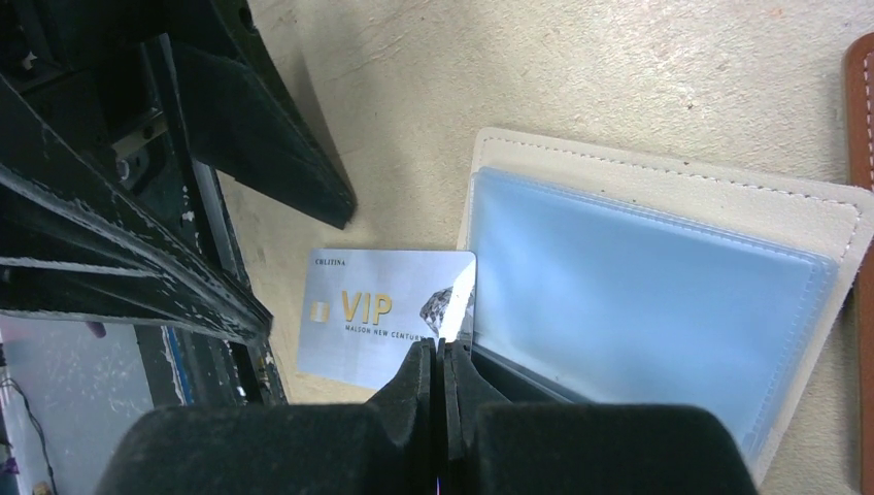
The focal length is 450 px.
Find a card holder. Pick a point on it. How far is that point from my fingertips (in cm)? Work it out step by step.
Where the fingertips would meet: at (437, 363), depth ≈ 14.6 cm
Card holder: at (660, 206), depth ≈ 12.3 cm
Ahead = object depth - fingertip depth = 12.3 - 14.6 = -2.3 cm
Right of the fingertips ≈ 6.2 cm
Down from the fingertips ≈ -4.9 cm
Distance = sqrt(ahead^2 + right^2 + down^2) = sqrt((-2.3)^2 + 6.2^2 + (-4.9)^2) = 8.2 cm
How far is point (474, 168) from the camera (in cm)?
15.6
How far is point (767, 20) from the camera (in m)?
0.107
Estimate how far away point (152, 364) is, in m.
0.310
